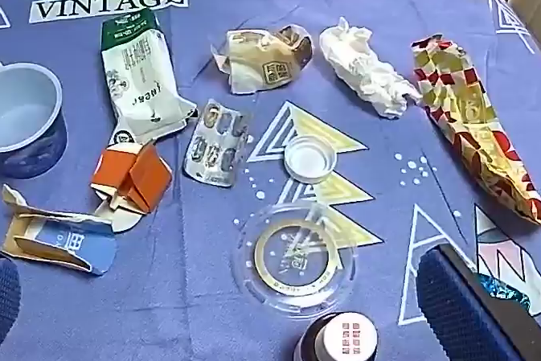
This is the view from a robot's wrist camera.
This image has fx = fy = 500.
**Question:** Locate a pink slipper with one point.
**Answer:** No pink slipper in view, so I can't say.

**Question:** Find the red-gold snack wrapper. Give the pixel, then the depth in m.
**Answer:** (473, 120), 0.40 meters

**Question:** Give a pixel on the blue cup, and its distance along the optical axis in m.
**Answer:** (14, 117), 0.40 meters

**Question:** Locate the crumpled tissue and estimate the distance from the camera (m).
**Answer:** (366, 67), 0.40 meters

